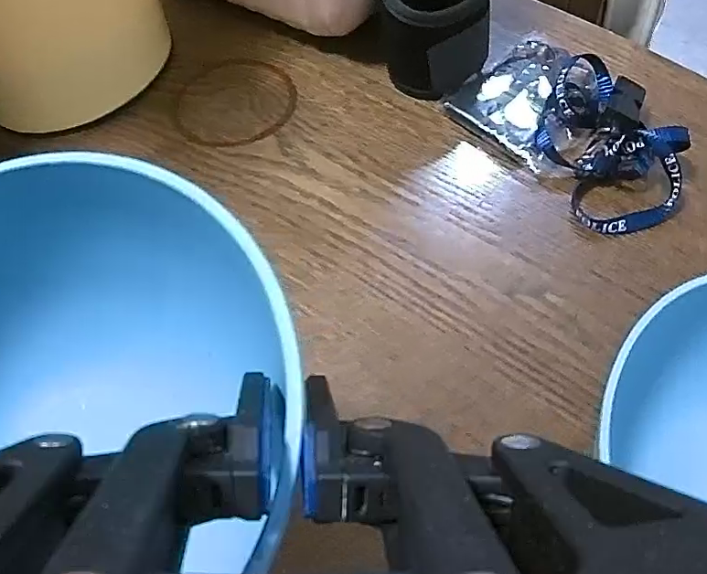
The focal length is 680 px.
**Question:** Find the blue lanyard. Give the pixel, then the depth in millimetres.
**Answer:** (629, 155), 353 millimetres

**Question:** Ranking the spot at (513, 523) and the spot at (271, 187) by distance from the camera, which comes out farther?
**Answer:** the spot at (271, 187)

**Question:** Measure the spot at (268, 413) to the black sleeve at (432, 18), straight line. No need to be exact.
**Answer:** 293 millimetres

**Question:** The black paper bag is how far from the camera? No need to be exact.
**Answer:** can't see any black paper bag

